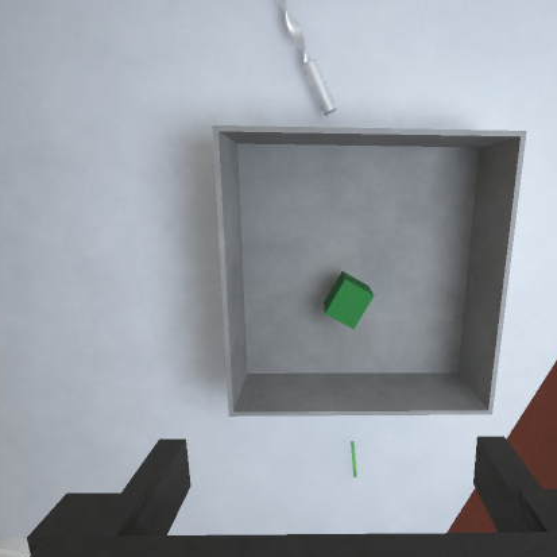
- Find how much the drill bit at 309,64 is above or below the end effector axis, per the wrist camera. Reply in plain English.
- It's 0.172 metres up.
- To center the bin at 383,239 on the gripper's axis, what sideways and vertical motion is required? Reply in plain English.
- Adjust 0.046 metres to the right and 0.041 metres up.
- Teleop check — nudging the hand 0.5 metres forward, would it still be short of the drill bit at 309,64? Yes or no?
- No
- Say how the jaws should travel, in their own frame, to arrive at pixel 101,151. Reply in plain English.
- The move is 0.183 metres to the left, 0.111 metres up and 0.271 metres forward.
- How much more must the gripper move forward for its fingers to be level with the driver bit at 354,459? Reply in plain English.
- It's 0.280 metres.
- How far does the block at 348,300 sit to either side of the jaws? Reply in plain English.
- From here, 0.014 metres to the right.
